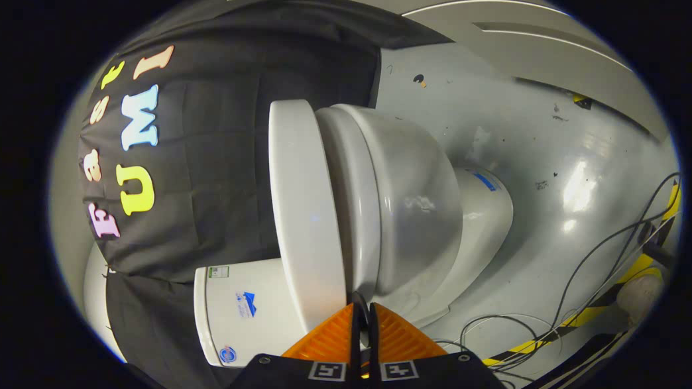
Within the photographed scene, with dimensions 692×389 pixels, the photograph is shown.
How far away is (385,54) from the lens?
847 millimetres

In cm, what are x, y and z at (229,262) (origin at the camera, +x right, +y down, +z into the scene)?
(-69.4, 42.5, 107.9)

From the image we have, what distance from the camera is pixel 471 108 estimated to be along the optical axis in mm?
459

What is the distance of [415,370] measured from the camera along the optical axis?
51 millimetres

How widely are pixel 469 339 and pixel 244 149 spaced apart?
1182 mm

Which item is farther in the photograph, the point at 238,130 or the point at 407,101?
the point at 238,130

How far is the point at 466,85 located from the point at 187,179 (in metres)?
1.245

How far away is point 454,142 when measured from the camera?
51.5 centimetres

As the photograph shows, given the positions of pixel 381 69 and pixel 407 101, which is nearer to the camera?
pixel 407 101

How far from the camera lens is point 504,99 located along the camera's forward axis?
35.9 centimetres

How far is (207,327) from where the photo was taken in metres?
0.326

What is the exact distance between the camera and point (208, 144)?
2.862 ft

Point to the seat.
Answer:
(352,199)

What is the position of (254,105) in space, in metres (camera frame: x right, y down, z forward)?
(-0.431, -0.479, 0.864)

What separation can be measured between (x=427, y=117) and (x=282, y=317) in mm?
748

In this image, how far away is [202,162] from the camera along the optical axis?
89.7cm

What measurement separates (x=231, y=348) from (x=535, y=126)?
838mm

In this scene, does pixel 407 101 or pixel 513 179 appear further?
pixel 407 101
